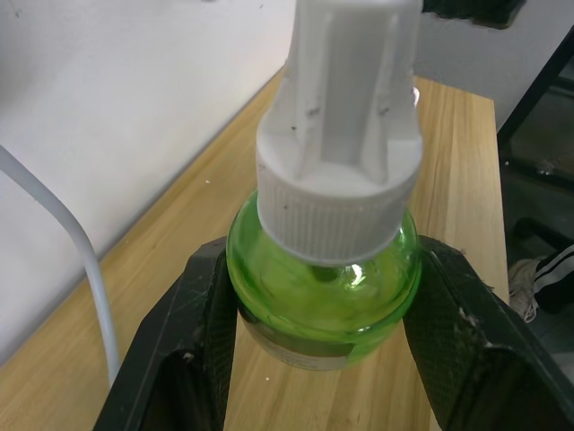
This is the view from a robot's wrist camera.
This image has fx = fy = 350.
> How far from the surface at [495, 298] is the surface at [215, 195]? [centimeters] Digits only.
27.3
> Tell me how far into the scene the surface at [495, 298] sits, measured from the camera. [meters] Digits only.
0.064
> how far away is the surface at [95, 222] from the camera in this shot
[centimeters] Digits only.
25.0
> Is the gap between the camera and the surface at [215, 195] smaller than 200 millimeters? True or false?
False
